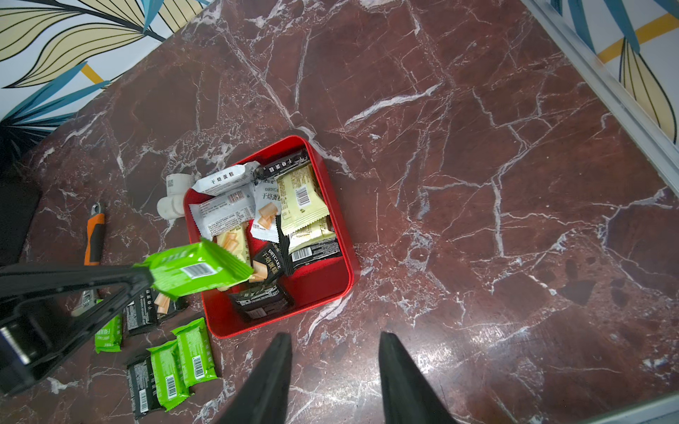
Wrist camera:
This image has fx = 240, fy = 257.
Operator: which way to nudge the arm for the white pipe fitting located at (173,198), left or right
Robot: Left
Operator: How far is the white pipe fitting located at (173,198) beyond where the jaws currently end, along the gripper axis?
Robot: 25.7 centimeters
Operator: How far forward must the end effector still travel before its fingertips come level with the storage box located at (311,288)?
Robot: 17.3 centimeters
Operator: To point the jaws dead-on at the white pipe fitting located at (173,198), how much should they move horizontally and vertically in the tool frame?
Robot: 24.0 centimeters to the left / 5.8 centimeters down
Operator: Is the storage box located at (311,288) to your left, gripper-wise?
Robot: Yes
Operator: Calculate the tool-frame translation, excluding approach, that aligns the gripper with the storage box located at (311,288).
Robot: 3.0 centimeters to the left / 13.8 centimeters down
